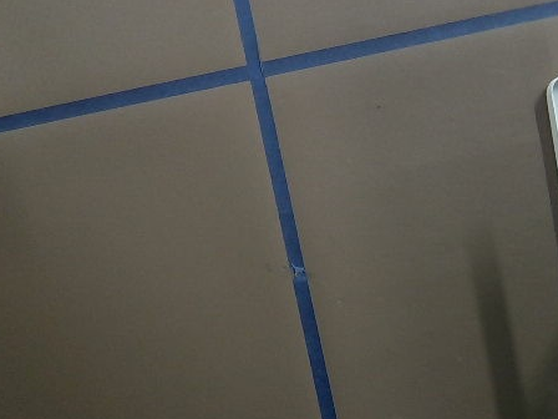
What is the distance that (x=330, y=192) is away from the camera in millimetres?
382

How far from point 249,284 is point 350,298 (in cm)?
6.8

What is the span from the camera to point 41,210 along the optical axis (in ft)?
1.279

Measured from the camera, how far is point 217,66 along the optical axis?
383 millimetres

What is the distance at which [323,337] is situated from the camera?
385 millimetres

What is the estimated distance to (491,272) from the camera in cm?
37.9

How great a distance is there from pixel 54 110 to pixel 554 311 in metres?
0.357

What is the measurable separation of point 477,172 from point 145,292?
23.4cm

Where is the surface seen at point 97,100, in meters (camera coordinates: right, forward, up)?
(-0.118, 0.386, 0.071)

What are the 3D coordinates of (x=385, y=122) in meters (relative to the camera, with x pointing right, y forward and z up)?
(0.070, 0.380, 0.057)

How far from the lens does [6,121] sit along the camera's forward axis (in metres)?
0.389

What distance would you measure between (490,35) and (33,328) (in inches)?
14.12

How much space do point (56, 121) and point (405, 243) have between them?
243mm

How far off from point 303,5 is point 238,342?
22.6 centimetres

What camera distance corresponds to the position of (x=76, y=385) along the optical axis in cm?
39.2

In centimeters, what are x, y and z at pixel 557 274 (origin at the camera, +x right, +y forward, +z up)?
(18.6, 37.8, -4.4)

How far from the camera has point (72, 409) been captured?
393 millimetres

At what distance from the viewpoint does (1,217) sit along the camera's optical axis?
0.391 m
